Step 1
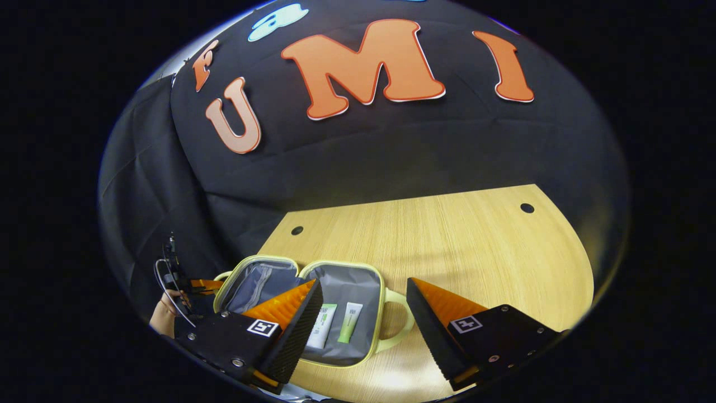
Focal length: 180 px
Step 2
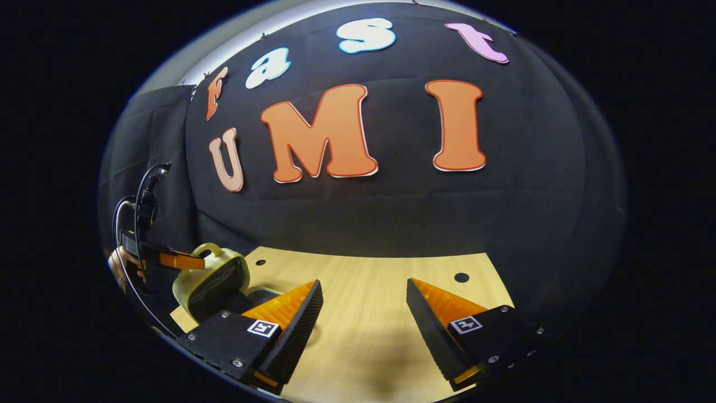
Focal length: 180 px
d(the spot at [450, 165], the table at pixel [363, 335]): 22 in.
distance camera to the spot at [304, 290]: 5 in.
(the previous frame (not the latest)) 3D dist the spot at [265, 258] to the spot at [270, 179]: 13 in.
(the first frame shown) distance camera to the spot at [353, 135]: 18 in.
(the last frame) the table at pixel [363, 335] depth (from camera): 14 in.
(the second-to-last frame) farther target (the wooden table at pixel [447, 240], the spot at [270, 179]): The spot at [270, 179].
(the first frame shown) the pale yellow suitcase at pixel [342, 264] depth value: 16 in.
